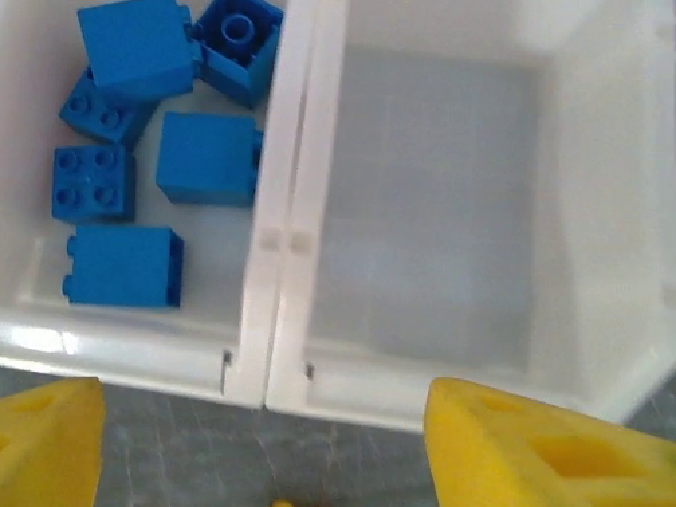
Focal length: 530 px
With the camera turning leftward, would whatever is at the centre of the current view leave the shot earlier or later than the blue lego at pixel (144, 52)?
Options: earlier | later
earlier
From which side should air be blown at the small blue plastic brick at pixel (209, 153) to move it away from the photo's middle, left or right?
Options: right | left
right
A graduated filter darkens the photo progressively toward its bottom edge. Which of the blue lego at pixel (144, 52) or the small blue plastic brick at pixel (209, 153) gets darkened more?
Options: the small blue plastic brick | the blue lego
the small blue plastic brick
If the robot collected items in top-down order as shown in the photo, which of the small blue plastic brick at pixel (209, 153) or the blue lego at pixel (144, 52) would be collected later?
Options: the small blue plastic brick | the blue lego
the small blue plastic brick
